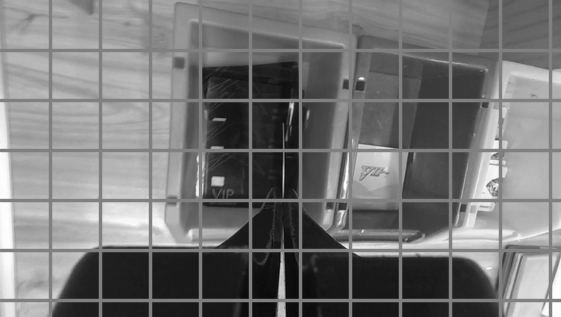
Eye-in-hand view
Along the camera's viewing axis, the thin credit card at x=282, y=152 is 0.27 m out.
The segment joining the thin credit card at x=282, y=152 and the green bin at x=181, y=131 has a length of 0.11 m.
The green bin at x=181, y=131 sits 0.18 m from the camera.
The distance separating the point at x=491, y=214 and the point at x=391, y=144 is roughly 0.15 m.
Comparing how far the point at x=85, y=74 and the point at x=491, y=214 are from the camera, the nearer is the point at x=85, y=74.
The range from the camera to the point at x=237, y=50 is 0.25 m.
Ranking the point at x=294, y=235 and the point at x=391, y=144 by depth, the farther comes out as the point at x=391, y=144.
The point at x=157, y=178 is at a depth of 0.26 m.
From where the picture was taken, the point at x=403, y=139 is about 0.30 m away.
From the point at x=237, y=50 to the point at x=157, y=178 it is 0.14 m.
